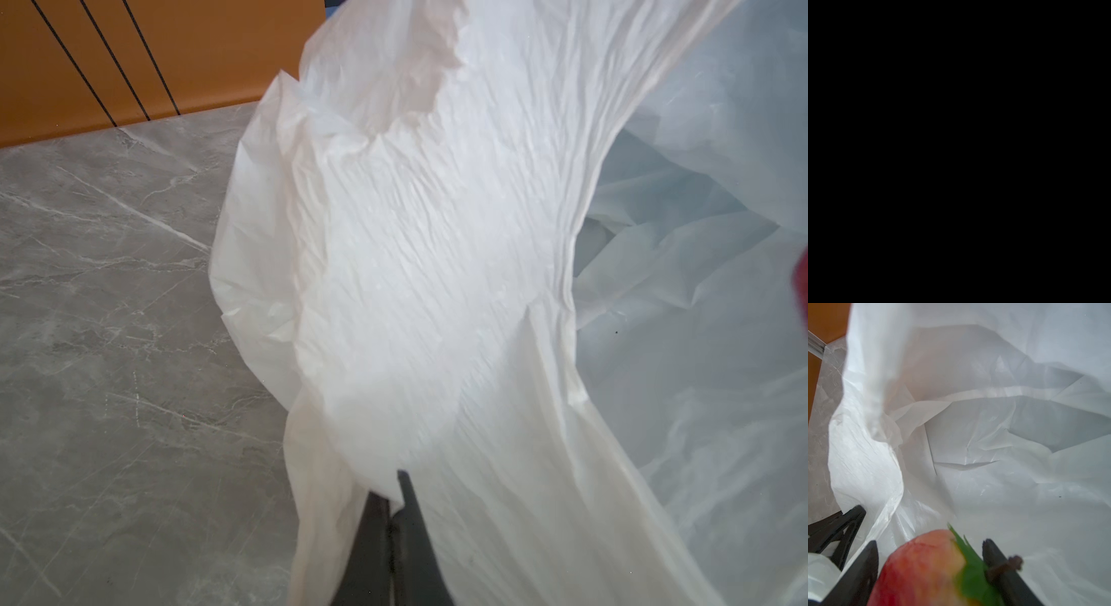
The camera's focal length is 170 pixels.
<question>How far is it from the spot at pixel (x=819, y=480) over to the red-green fruit at (x=919, y=570)? No need to be exact. Tell me briefly.</question>
<answer>Around 51 centimeters.</answer>
<question>Okay, the spot at pixel (x=815, y=453) versus the red-green fruit at (x=919, y=570): which one's closer to the camera? Answer in a sentence.</question>
<answer>The red-green fruit at (x=919, y=570) is closest.</answer>
<question>Tell me if the spot at pixel (x=1078, y=432) is farther away than the spot at pixel (x=819, y=403).</question>
<answer>no</answer>
